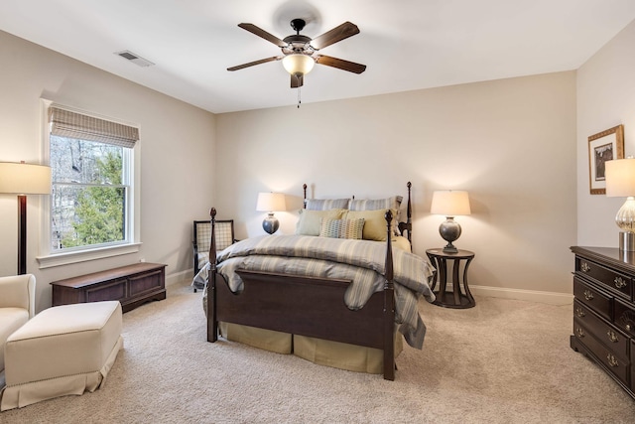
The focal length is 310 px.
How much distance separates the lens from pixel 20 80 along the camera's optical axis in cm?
283

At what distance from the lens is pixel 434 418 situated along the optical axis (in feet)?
5.65

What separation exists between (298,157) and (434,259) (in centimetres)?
250

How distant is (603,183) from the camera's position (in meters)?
3.02

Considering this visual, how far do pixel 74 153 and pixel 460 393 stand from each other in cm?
422

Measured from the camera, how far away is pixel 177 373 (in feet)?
7.12

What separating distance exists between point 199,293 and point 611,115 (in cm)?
485

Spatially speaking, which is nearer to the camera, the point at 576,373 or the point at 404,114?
the point at 576,373

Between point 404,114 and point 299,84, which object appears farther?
point 404,114

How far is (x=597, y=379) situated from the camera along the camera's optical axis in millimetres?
2076

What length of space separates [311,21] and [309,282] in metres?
2.16

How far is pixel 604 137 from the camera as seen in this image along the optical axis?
2.97m

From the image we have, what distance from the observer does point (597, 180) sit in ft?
10.3

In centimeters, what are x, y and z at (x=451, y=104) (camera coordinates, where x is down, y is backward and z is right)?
(-140, -404, 175)

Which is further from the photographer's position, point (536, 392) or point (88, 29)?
point (88, 29)

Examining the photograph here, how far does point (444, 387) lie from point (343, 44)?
2.97 meters

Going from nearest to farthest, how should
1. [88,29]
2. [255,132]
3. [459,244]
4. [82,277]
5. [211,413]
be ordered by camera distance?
[211,413]
[88,29]
[82,277]
[459,244]
[255,132]

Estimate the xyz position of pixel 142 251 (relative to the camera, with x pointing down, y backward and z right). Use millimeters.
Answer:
(525, -4094, -2318)

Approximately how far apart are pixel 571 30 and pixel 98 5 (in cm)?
396

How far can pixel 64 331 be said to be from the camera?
76.5 inches

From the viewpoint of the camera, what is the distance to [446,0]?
232 centimetres

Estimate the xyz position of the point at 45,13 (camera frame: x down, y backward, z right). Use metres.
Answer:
(-1.59, -2.48, -2.18)

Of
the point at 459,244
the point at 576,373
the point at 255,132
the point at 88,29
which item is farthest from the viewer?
the point at 255,132
